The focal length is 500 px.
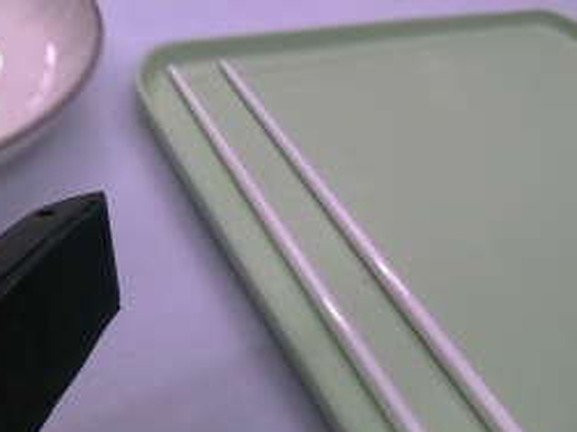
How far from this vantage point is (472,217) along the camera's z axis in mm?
229

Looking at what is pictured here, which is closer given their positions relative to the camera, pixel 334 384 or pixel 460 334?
pixel 334 384

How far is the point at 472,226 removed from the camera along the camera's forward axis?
226mm

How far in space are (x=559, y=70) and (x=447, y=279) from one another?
0.25 meters

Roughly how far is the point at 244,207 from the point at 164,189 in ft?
0.11

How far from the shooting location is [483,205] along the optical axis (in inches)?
9.35

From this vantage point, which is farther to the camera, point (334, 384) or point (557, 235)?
point (557, 235)

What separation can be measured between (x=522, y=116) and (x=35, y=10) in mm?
270

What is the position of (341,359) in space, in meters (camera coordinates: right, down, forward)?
(0.018, 0.049, 0.170)

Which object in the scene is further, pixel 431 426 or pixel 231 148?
pixel 231 148

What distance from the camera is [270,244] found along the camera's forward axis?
7.50 inches

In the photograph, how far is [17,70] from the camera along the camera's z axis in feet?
0.68

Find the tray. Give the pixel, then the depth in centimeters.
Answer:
(568,189), 26.6 centimeters

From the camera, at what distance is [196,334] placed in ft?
0.54

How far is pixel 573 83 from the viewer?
1.157 feet

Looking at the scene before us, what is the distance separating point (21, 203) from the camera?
0.17 m

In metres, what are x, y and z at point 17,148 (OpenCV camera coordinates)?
(-0.086, -0.022, 0.162)

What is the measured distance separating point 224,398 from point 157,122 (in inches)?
4.35

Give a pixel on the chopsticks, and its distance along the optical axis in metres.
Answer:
(304, 267), 0.186 metres
